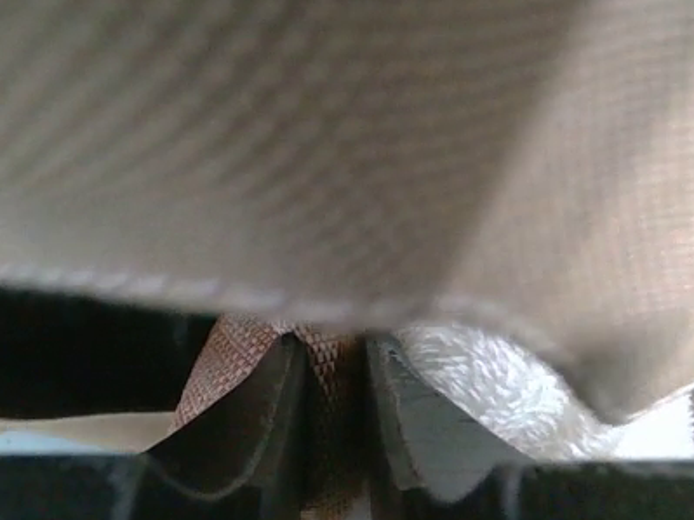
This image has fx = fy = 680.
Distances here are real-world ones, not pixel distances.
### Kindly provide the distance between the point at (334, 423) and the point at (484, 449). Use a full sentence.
Measured in 3D, the distance from the point at (334, 423) to the point at (484, 449) is 5.0 cm.

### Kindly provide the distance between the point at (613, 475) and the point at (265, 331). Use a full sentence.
Measured in 3D, the distance from the point at (613, 475) to the point at (265, 331) is 11.0 cm.

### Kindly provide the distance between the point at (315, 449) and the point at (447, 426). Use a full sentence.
Measured in 3D, the distance from the point at (315, 449) to the point at (447, 426) is 4.2 cm.

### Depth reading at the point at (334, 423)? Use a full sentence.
The z-distance from the camera to the point at (334, 423) is 12.7 cm.

